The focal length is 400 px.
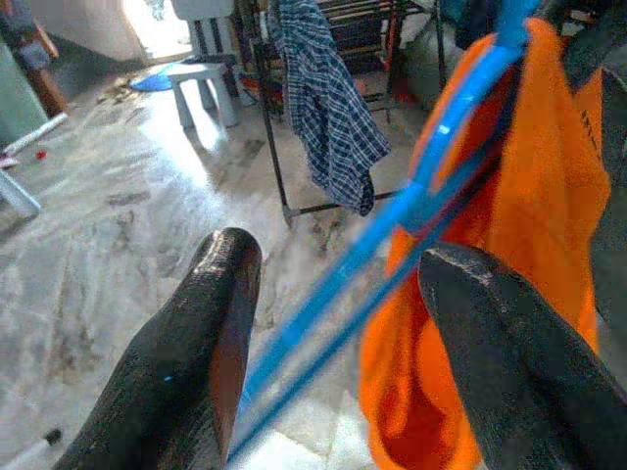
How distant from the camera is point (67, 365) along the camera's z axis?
3.280 feet

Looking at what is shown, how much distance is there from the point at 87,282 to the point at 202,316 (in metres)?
1.34

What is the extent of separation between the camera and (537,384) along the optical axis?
0.06 m

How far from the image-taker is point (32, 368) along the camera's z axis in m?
1.01

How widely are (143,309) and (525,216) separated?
3.688 feet

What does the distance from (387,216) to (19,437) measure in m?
1.10

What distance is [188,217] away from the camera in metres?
1.39

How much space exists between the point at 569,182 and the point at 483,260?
0.11 m

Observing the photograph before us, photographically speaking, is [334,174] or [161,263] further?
[161,263]

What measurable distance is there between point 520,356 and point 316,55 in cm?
70.0

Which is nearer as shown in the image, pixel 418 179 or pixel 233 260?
pixel 233 260

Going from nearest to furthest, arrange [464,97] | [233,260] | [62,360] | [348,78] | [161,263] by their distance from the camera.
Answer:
[233,260]
[464,97]
[348,78]
[62,360]
[161,263]

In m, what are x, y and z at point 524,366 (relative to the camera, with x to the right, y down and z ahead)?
(0.032, 0.020, 0.062)

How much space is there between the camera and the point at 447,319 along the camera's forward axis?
0.09m

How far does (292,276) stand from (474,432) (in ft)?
3.48

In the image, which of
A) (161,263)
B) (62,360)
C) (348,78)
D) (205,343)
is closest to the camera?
(205,343)

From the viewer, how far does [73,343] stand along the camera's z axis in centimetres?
104.8

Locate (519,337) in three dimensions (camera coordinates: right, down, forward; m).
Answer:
(0.032, 0.016, 0.063)

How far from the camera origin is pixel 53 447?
853mm

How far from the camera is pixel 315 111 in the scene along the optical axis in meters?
0.76

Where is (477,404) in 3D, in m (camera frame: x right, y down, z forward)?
(0.031, 0.033, 0.076)

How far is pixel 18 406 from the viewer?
93.4cm

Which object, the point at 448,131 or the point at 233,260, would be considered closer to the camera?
the point at 233,260
